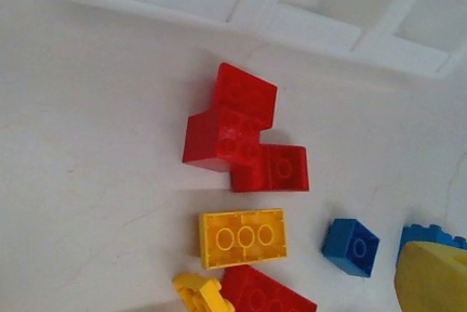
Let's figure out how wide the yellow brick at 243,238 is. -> It's about 3 cm across.
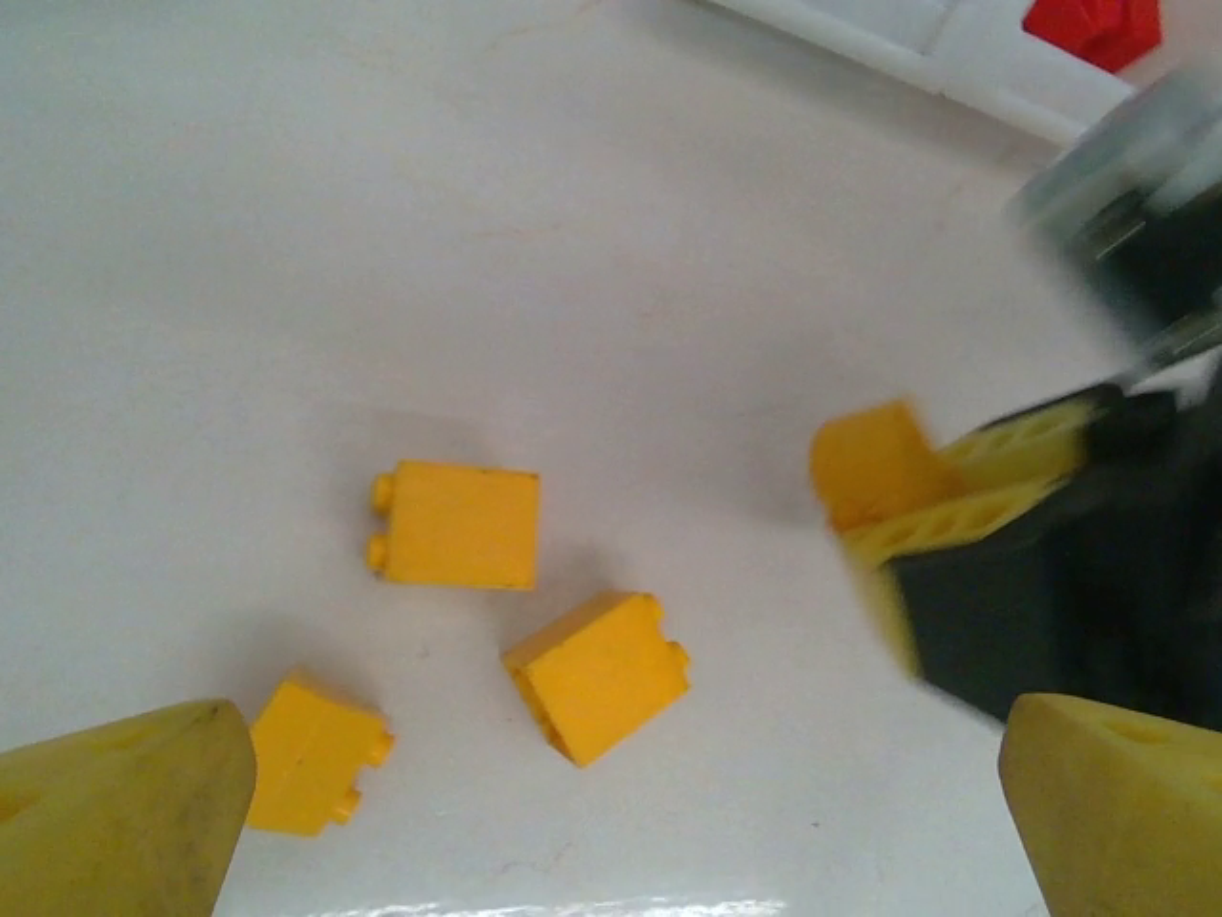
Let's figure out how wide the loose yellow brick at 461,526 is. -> It's about 4 cm across.
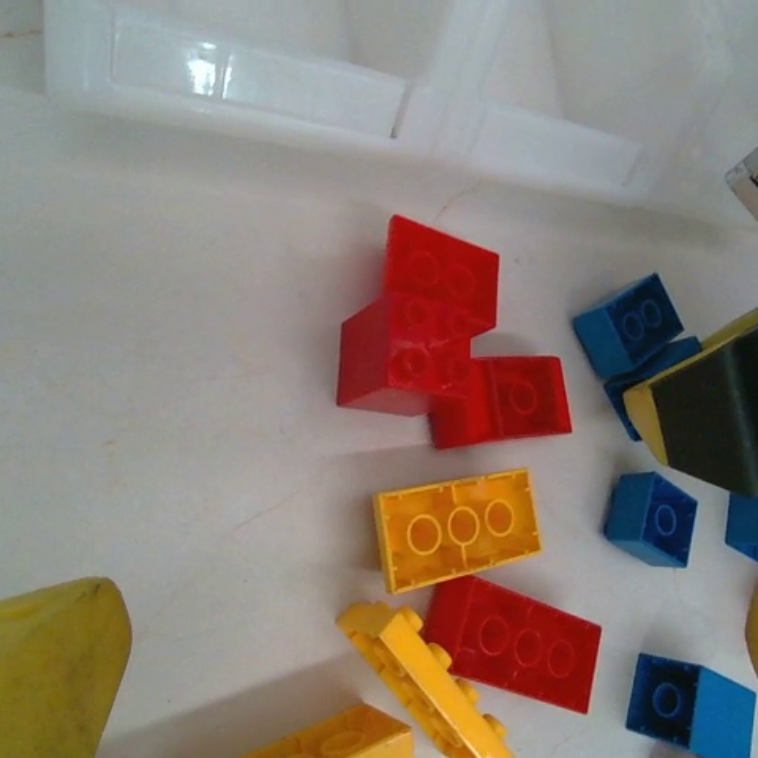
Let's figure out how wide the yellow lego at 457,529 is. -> It's about 3 cm across.
